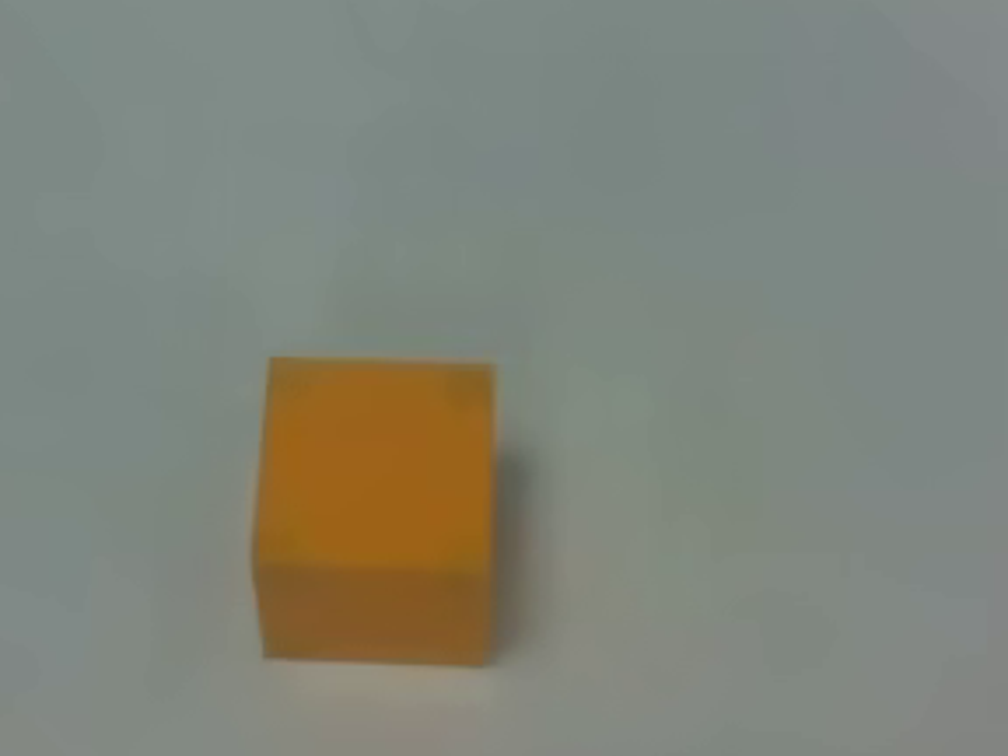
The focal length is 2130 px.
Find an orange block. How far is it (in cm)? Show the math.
Location: (372, 519)
Edges: (371, 659), (376, 361)
Span in pixels = sqrt((376 - 371)**2 + (659 - 361)**2) = 298 px
Real span ~ 5.3 cm
Distance from the camera = focal length * real span / span in pixels = 2130 * 5.3 / 298 = 37.9 cm
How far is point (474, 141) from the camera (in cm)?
45.2
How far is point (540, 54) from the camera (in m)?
0.466
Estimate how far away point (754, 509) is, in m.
0.399
